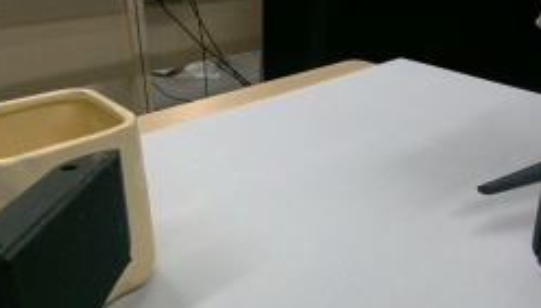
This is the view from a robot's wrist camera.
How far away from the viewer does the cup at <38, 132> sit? About 29.0 cm.
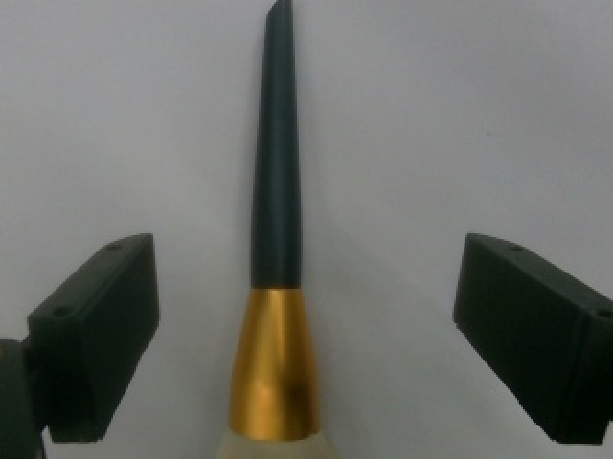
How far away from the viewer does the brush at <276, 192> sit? About 13.6 cm.
